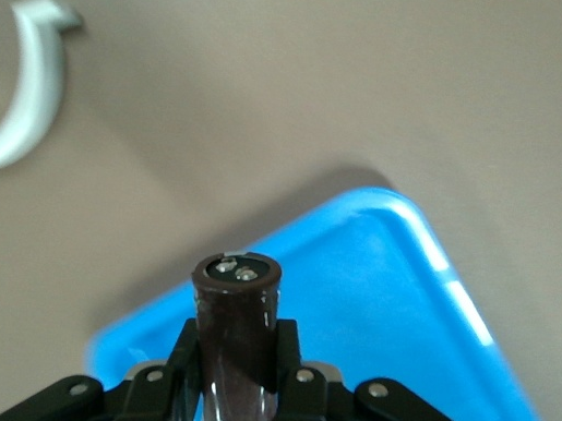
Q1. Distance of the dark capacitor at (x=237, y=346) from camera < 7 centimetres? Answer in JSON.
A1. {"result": false}

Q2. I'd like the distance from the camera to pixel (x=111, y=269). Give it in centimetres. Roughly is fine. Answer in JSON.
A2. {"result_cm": 32}

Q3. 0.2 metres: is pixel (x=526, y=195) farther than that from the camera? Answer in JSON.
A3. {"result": true}

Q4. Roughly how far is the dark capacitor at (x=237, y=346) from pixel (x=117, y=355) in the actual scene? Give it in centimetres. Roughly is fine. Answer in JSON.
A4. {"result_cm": 22}

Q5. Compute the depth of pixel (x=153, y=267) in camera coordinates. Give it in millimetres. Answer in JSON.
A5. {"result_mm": 316}

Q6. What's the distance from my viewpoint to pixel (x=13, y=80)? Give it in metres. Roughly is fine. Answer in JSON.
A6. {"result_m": 0.28}

